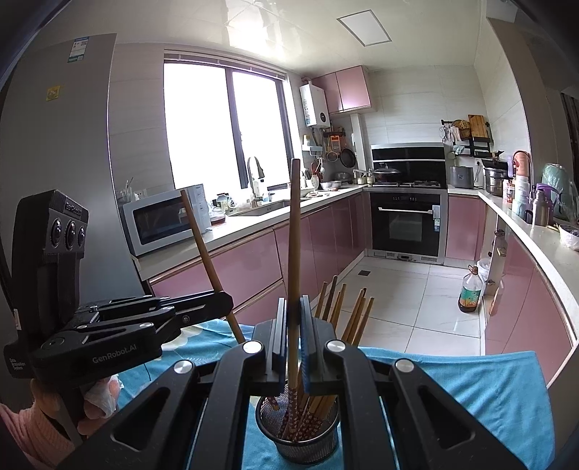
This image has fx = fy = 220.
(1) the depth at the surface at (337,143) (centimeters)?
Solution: 249.5cm
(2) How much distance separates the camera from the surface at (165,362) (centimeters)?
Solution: 36.8cm
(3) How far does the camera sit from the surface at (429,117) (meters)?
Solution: 1.821m
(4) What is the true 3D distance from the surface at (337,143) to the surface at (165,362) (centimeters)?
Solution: 276.7cm
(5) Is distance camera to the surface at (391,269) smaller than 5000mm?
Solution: Yes
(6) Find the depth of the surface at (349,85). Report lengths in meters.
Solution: 2.000m
